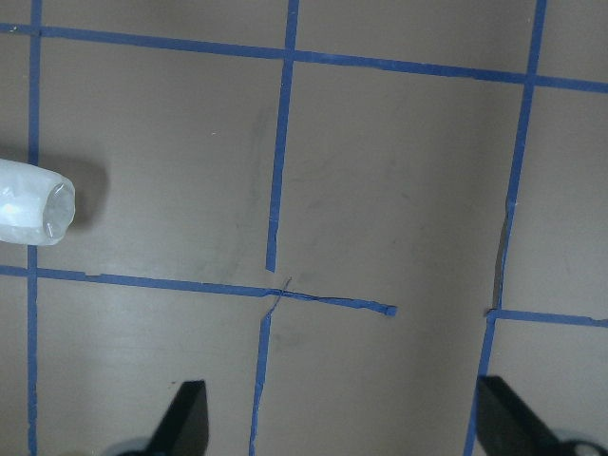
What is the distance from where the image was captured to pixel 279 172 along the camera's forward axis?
0.443 metres

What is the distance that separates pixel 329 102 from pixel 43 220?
28.2 centimetres

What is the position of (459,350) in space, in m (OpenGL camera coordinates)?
(0.166, -0.130, -0.475)

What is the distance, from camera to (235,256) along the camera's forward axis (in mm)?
456

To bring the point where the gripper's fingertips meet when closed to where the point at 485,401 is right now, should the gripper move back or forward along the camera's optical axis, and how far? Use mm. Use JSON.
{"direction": "back", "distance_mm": 23}

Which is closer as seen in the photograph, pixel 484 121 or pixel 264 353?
pixel 484 121

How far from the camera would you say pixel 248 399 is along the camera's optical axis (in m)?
0.481

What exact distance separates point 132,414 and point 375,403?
267 millimetres

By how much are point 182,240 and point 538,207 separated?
0.366m

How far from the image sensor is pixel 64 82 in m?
0.426

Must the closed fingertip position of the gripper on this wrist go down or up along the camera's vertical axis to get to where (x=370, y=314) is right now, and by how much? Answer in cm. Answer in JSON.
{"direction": "down", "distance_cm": 3.3}

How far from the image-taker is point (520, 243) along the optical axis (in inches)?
18.00

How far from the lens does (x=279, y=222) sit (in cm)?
45.1

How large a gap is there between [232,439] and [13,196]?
1.085 ft

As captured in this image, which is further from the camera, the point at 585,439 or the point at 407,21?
the point at 585,439

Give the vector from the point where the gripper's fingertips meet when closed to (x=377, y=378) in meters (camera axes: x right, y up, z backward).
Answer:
(0.066, -0.104, -0.319)

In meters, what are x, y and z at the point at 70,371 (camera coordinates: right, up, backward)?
(-0.253, -0.153, -0.474)

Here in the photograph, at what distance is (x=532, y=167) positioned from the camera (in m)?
0.445

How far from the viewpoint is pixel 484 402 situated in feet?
0.456

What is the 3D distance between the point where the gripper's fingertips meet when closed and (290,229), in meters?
0.299

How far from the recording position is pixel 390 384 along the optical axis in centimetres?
48.1

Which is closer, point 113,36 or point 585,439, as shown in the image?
point 113,36

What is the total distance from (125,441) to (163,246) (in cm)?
22.7

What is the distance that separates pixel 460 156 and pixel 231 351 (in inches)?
12.29

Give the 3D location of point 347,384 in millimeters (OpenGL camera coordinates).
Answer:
(46, -168, -480)
